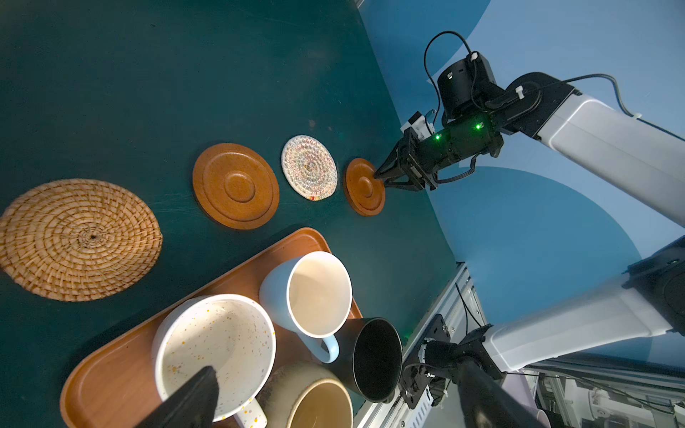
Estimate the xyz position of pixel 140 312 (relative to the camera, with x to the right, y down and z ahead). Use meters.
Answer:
(-0.195, 0.071, 0.235)

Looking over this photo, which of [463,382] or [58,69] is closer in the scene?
[463,382]

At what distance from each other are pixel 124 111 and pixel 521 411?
375 millimetres

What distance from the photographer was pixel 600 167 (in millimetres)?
267

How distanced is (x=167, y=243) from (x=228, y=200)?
0.261 feet

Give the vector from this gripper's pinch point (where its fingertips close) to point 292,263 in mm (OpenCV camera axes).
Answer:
(-46, -23, 154)

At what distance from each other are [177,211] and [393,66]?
57.7 centimetres

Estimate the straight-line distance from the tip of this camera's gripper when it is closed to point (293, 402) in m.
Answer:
0.177

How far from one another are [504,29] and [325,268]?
550 mm

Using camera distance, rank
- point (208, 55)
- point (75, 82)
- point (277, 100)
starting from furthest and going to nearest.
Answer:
point (277, 100)
point (208, 55)
point (75, 82)

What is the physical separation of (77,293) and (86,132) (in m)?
0.143

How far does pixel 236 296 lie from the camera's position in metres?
0.205

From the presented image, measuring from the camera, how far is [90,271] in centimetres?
21.6

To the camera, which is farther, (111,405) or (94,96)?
(94,96)

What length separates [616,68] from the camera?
1.300 ft

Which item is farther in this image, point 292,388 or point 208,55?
point 208,55

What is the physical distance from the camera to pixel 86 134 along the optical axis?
232 millimetres

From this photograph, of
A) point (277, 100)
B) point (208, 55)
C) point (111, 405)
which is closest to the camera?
point (111, 405)

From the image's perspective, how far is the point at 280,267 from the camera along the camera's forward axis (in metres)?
0.268

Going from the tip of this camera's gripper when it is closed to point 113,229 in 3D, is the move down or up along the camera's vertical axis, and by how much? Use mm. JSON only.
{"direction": "up", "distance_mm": 57}

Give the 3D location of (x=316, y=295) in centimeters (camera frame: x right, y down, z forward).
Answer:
(-2.7, 7.1, 30.3)

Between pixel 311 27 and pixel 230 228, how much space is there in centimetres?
40.4

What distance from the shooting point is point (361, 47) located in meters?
0.553

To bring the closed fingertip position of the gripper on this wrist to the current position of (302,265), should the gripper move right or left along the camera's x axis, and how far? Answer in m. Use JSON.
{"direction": "left", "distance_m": 0.042}

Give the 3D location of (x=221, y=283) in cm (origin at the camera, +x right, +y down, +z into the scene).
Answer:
(-13.8, 5.3, 28.4)

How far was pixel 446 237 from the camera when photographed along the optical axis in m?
0.684

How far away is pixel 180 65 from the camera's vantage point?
29.6cm
